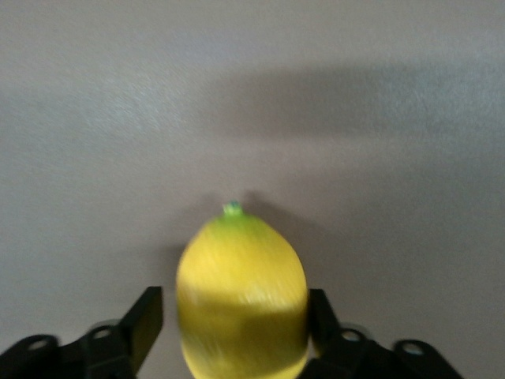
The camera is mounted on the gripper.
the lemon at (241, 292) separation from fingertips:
5 centimeters
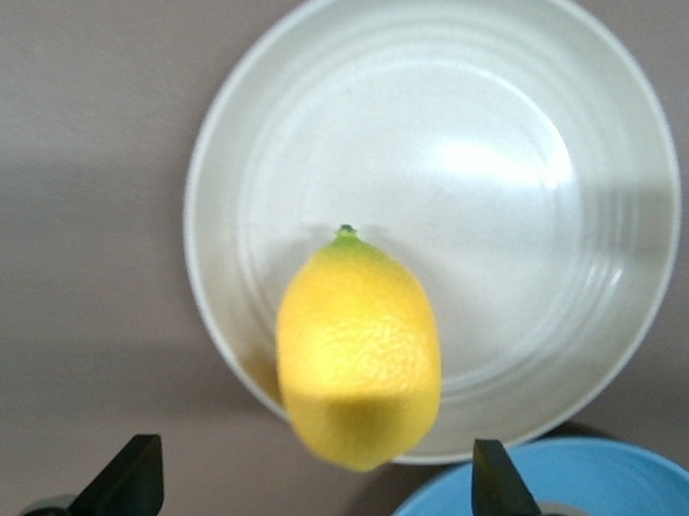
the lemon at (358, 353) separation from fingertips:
4 centimeters
